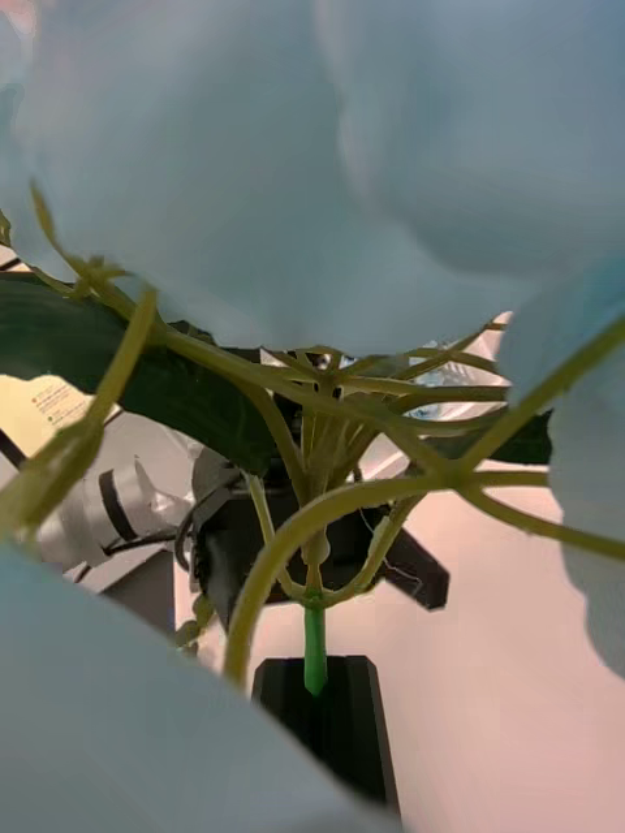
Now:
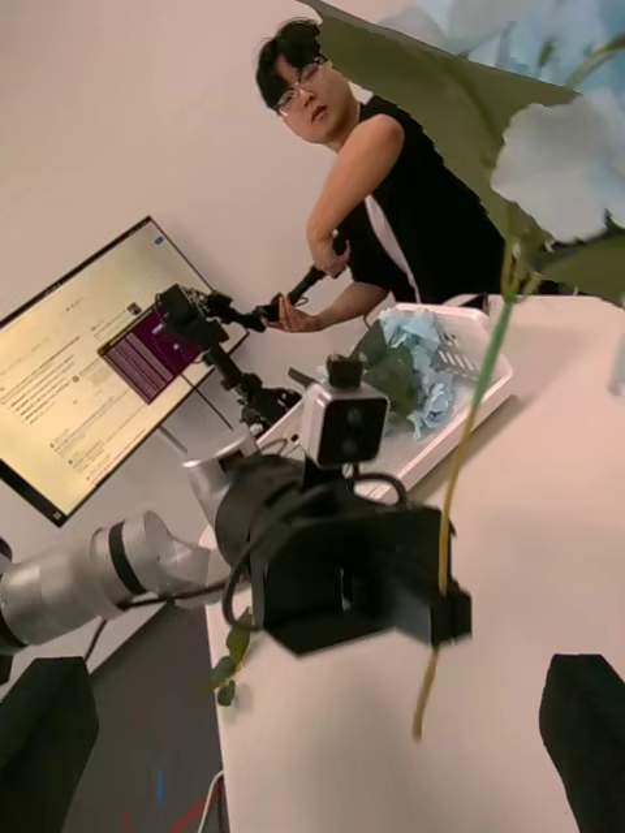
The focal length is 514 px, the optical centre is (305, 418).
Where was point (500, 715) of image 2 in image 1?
[451, 692]
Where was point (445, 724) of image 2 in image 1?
[399, 696]
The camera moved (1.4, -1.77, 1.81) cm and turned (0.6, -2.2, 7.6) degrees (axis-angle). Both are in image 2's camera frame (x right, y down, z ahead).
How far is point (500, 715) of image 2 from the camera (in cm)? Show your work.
Same point in image 1: (451, 692)
Lens distortion: small
With the camera's turn undone = (451, 692) rotated by (-0.6, 2.2, -7.6) degrees = (510, 679)
Shift in y = 679 - 715 = -36 px
Pixels from centre = 679 - 418 = 261 px
Depth = (focal length * move down - pixels from centre * move ahead) / shift = (514 * (-1.77) - 261 * 1.81) / (-36) = (-909.78 - 472.41) / (-36) = -1382.19 / (-36) = 38.4 cm
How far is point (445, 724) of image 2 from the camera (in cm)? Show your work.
Same point in image 1: (399, 696)
Lens distortion: small
With the camera's turn undone = (399, 696) rotated by (-0.6, 2.2, -7.6) degrees = (457, 689)
Shift in y = 689 - 724 = -35 px
Pixels from centre = 689 - 418 = 271 px
Depth = (focal length * move down - pixels from centre * move ahead) / shift = (514 * (-1.77) - 271 * 1.81) / (-35) = (-909.78 - 490.51) / (-35) = -1400.29 / (-35) = 40.0 cm
